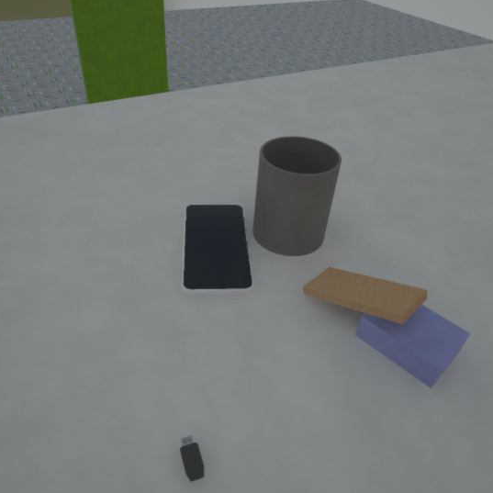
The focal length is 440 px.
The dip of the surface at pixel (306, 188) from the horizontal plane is 90 degrees.
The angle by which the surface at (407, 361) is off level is 90 degrees.
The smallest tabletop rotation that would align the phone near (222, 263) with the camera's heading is 8 degrees.
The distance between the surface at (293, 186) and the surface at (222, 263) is 11.0 cm.
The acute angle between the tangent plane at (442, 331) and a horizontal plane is 0 degrees.
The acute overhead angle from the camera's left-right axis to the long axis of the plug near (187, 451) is 70 degrees.
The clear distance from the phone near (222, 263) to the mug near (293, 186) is 0.8 cm.
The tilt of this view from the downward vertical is 51 degrees.
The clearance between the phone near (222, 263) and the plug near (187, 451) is 14.7 cm.
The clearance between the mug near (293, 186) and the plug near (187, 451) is 23.2 cm.
